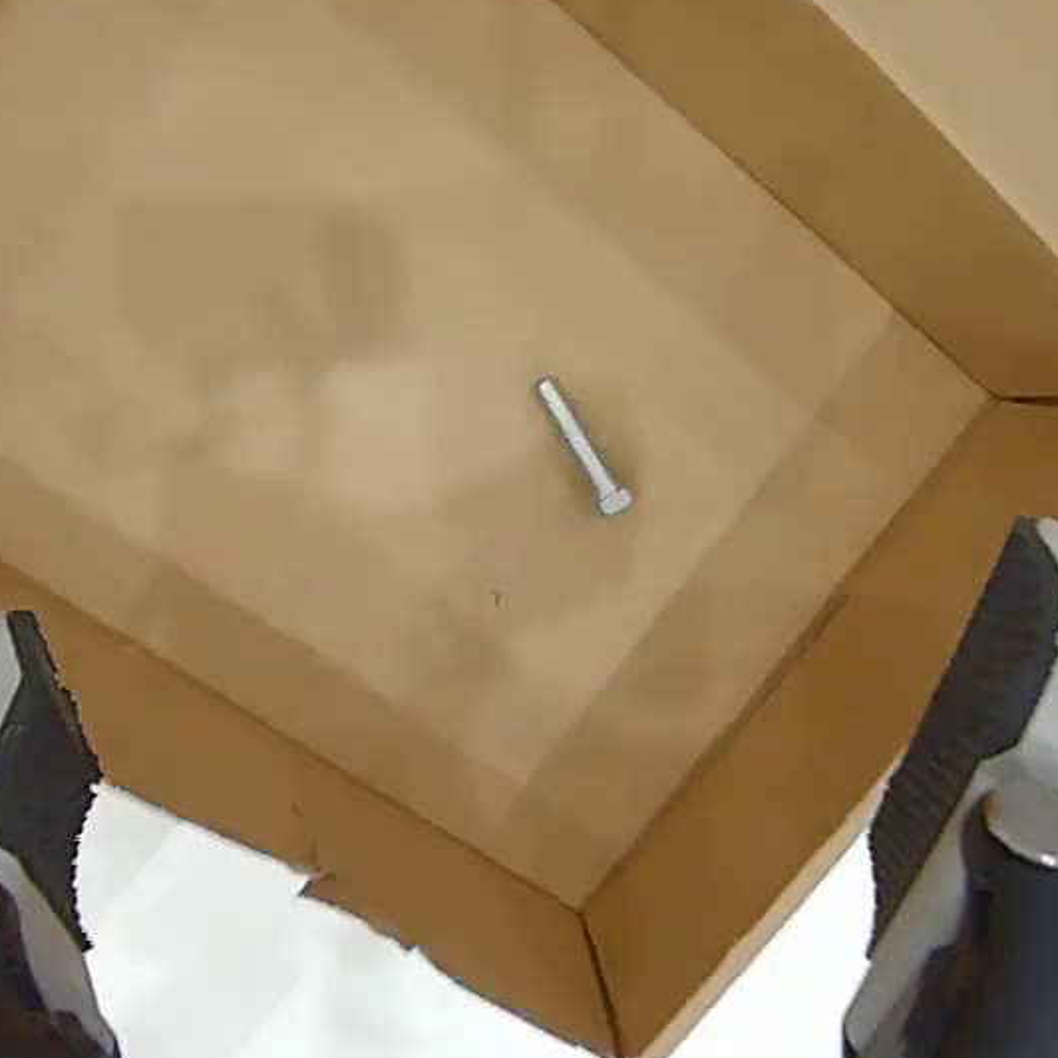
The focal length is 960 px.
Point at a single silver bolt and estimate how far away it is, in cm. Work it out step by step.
Location: (581, 444)
Endpoints: (548, 377), (621, 512)
Apparent size = sqrt((621 - 548)^2 + (512 - 377)^2) = 153 px
Real size: about 4.1 cm
Distance = focal length * real size / apparent size = 960 * 4.1 / 153 = 25.7 cm
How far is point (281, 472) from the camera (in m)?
0.257
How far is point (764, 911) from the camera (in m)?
0.234
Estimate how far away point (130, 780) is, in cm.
21.0
